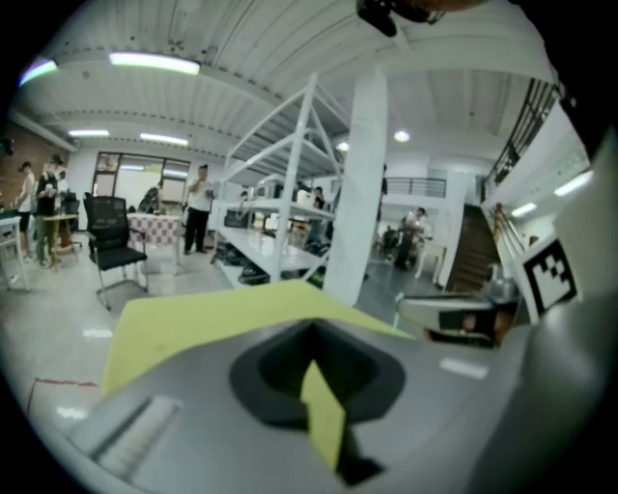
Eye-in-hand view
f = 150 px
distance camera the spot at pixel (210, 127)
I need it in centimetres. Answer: 240.4 cm
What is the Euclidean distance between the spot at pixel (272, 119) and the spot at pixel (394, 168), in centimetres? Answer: 662.5 cm
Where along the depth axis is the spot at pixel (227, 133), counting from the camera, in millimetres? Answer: 2750 mm
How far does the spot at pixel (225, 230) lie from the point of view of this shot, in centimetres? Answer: 205.9 cm
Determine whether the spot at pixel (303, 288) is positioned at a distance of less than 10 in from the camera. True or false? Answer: False
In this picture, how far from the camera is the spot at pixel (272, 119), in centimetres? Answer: 105.3 cm
